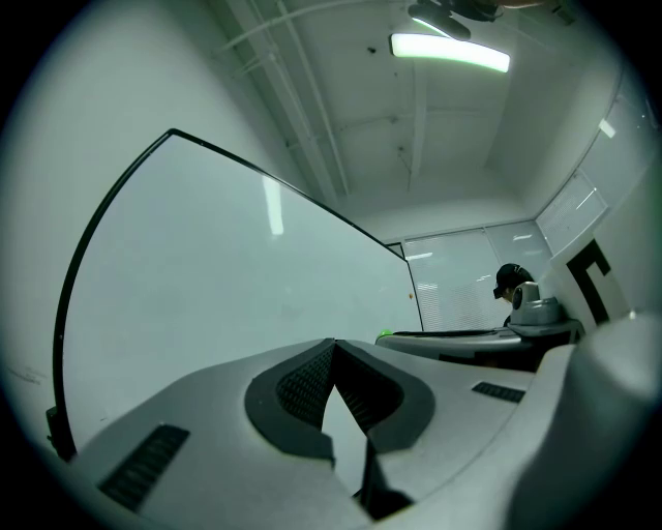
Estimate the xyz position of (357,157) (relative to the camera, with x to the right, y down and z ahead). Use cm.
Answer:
(37.9, -159.6, 208.0)

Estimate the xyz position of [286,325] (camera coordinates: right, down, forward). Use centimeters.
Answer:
(-8.7, 11.7, 27.6)

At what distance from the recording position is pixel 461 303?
1521 millimetres

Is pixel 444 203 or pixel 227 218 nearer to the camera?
pixel 227 218

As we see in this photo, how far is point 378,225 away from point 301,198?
6.405 ft

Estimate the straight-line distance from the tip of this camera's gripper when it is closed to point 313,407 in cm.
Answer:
5.3

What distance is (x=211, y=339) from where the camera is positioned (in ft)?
0.598

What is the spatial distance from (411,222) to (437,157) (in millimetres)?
1320

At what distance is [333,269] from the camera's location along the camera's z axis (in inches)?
16.79

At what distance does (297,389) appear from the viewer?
0.213 ft

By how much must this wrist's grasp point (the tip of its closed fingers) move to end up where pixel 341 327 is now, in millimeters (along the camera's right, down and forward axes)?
(16, 107, 262)

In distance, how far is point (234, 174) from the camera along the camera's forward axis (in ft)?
0.972

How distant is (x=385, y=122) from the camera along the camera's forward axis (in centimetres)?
157.6

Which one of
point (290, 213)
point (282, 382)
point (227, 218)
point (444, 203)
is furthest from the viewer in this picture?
point (444, 203)

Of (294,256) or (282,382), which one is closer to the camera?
(282,382)

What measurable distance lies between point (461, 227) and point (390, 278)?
197.7 centimetres

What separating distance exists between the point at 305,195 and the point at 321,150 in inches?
76.56

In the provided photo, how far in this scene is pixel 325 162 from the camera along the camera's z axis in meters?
2.027

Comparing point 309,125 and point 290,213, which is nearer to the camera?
point 290,213

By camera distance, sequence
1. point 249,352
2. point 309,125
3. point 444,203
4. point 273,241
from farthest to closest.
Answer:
1. point 444,203
2. point 309,125
3. point 273,241
4. point 249,352

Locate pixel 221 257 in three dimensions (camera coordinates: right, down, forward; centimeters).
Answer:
(-18.8, -1.1, 23.4)

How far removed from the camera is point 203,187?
23.7cm

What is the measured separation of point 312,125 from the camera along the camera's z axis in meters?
1.543

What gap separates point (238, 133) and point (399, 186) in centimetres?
232.8

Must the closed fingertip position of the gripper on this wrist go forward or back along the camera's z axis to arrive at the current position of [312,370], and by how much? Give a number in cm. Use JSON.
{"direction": "back", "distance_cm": 3.2}

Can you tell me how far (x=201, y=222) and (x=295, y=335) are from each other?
272mm

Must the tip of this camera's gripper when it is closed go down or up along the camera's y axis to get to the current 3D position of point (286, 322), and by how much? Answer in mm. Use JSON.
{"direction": "down", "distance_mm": 58}
